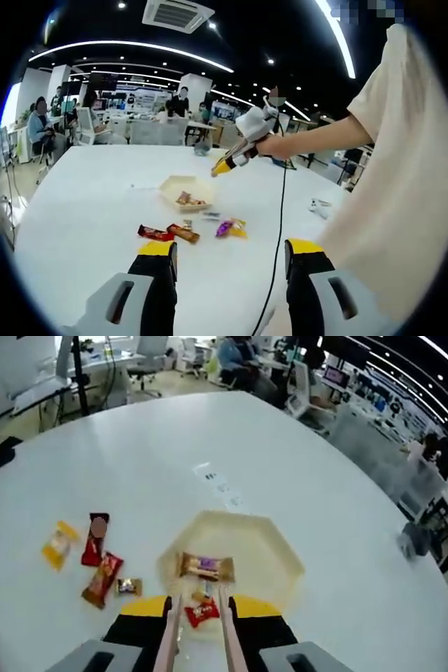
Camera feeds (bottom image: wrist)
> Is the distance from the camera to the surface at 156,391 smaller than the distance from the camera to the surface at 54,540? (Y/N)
N
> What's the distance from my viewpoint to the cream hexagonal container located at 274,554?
12.7 inches
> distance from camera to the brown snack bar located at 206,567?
10.6 inches
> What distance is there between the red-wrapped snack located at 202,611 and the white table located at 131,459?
14.2 inches
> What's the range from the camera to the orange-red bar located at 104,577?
9.1 inches
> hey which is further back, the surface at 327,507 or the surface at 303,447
the surface at 303,447
